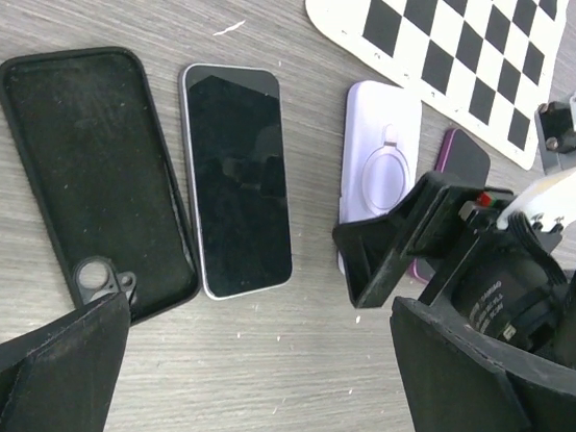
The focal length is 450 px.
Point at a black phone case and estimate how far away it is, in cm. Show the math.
Pixel: (90, 141)
Opposite edges: (61, 53), (149, 316)
Size in pixels = √((149 − 61)² + (316 − 53)²) = 277 px
True size ≈ 15.3 cm
Distance from the camera = focal length × true size ÷ size in pixels = 450 × 15.3 ÷ 277 = 24.9 cm
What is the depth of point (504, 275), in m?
0.238
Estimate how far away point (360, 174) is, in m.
0.346
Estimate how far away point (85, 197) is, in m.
0.247
